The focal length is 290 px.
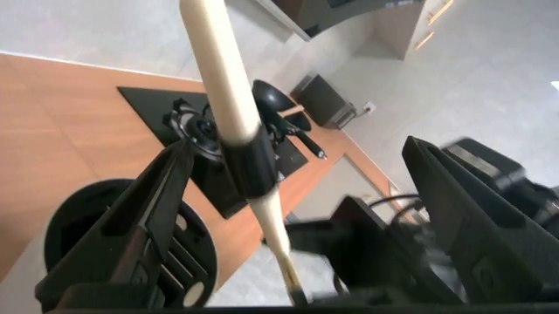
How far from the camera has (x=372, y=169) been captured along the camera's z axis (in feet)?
6.037

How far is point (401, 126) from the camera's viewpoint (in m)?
1.873

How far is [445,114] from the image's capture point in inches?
69.37

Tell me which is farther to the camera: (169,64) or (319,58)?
(319,58)

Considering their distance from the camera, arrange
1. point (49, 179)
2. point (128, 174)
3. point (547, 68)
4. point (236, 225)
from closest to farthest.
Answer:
point (49, 179) < point (128, 174) < point (236, 225) < point (547, 68)

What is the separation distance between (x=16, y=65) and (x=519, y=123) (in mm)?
2194

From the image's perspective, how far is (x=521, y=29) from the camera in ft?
5.075

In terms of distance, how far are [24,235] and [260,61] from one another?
97.4 centimetres

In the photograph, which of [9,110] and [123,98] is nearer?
[9,110]

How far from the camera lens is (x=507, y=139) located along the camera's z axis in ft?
5.427

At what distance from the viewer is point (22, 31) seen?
21.26 inches

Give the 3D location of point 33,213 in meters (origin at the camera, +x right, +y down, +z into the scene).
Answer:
(-0.337, 0.071, 0.376)

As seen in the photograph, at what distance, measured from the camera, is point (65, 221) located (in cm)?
19.8

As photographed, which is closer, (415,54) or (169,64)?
(169,64)

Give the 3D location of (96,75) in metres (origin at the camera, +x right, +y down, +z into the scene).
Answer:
(-0.455, -0.213, 0.684)

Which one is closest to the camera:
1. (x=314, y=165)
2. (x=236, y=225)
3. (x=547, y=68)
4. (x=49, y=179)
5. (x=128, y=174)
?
(x=49, y=179)

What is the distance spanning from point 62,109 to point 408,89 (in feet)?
6.014

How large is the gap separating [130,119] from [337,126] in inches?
55.91

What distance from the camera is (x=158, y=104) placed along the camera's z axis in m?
0.789

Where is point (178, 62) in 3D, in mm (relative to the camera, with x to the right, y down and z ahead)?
(-336, -327, 923)

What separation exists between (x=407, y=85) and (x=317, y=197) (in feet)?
3.071

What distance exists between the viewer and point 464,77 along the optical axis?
5.543 feet

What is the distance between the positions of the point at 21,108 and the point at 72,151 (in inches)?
4.20
